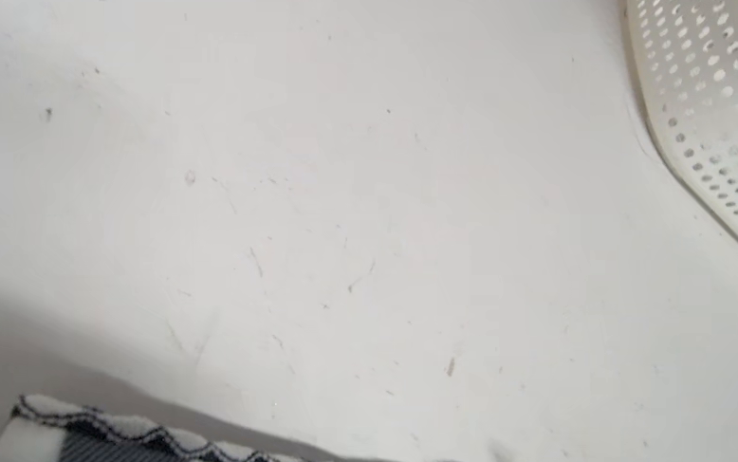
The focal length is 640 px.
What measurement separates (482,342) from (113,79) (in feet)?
0.532

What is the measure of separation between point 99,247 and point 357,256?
0.093 meters

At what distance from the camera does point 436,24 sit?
329 millimetres

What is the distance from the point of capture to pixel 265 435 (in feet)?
0.553

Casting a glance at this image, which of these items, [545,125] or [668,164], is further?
[668,164]

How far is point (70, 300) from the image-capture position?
14.3 centimetres

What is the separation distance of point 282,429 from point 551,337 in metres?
0.158

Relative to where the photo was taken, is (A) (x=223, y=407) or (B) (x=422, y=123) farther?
(B) (x=422, y=123)

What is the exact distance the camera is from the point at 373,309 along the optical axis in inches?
8.57

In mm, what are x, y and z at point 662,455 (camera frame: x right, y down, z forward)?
(138, 102, 326)

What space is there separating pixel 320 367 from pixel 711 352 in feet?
1.051

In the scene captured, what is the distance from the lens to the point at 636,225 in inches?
16.29

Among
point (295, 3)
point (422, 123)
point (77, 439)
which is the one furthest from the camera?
point (422, 123)

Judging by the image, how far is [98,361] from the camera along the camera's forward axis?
0.143 metres

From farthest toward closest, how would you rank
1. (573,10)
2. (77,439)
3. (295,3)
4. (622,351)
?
1. (573,10)
2. (622,351)
3. (295,3)
4. (77,439)

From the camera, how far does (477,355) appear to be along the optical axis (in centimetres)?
24.9

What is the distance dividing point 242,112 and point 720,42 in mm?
367

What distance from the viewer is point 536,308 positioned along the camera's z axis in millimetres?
293

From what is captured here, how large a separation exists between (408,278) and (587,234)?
15.9cm

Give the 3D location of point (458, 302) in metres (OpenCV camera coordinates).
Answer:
(0.033, 0.026, 0.254)

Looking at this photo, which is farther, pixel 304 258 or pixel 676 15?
pixel 676 15

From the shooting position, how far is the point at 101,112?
0.169 meters

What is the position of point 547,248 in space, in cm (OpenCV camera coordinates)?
(8.3, 0.8, 32.2)
